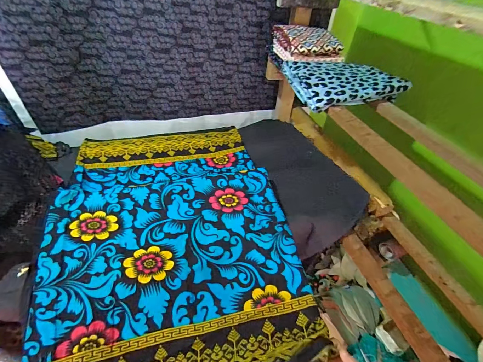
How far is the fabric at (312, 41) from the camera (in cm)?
74.4
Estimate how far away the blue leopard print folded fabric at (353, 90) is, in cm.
66.1
